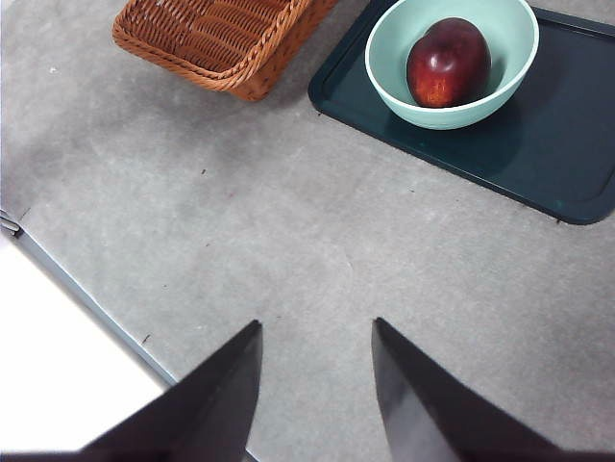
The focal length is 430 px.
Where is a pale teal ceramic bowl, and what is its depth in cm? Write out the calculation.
Position in the image: (506, 23)
Opposite edges: (366, 64), (530, 64)
Size in pixels = 530 - 366 = 164 px
True size ≈ 11.2 cm
Distance from the camera = focal length × true size / size in pixels = 430 × 11.2 / 164 = 29.4 cm
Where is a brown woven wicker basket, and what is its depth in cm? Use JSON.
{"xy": [229, 45], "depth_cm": 45.5}
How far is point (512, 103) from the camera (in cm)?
34.4
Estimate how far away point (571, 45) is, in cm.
34.7
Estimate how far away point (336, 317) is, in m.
0.32
